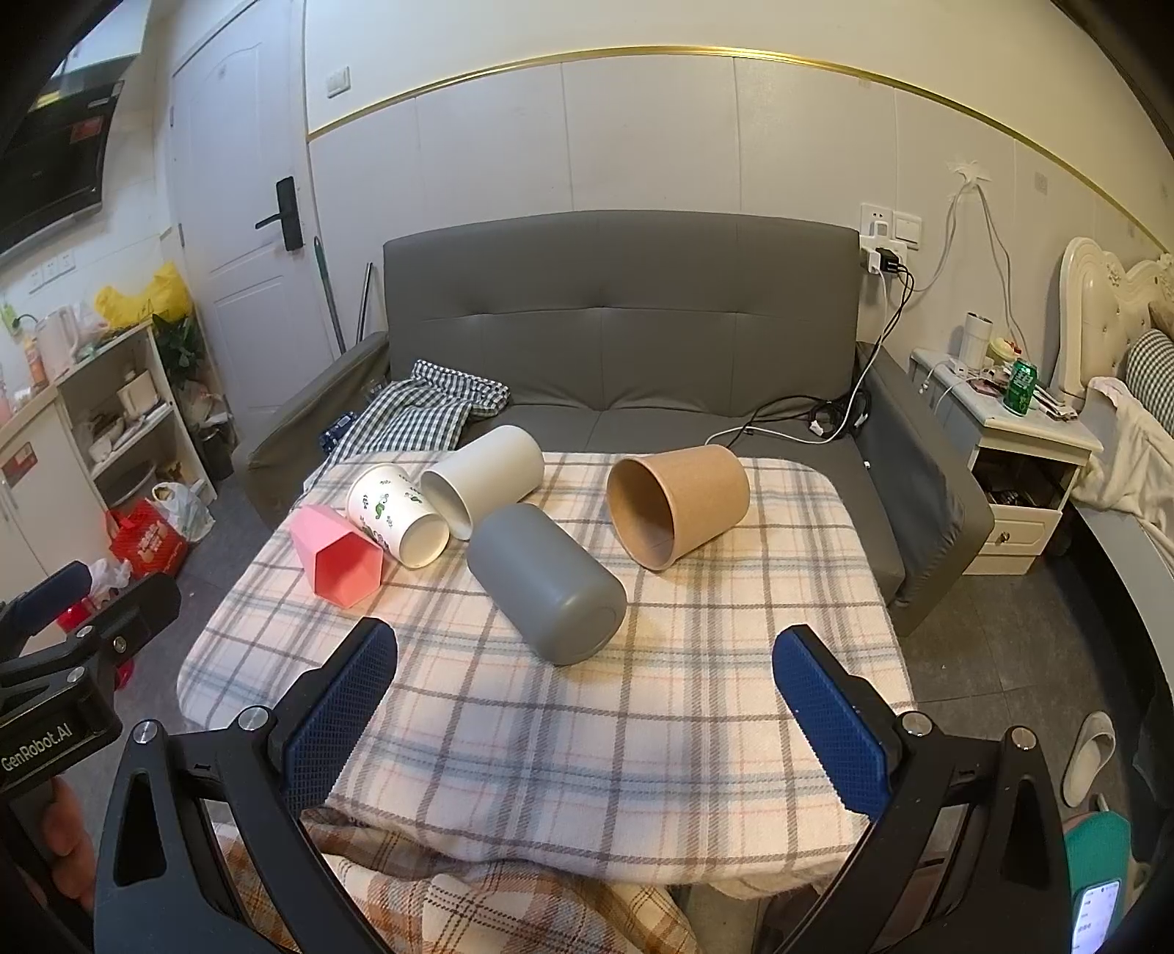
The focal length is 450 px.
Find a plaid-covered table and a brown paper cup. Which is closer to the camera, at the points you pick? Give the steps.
Plaid-covered table: at (588, 734), depth ≈ 24.3 cm
Brown paper cup: at (679, 503), depth ≈ 30.5 cm
Compare the depths: 24.3 < 30.5
Closer to the camera: plaid-covered table
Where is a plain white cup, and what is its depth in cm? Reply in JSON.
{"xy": [485, 477], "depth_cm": 37.3}
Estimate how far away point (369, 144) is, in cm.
85.8
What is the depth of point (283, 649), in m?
0.290
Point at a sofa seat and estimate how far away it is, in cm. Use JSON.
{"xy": [800, 425], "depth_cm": 90.3}
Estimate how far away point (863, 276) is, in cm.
84.1
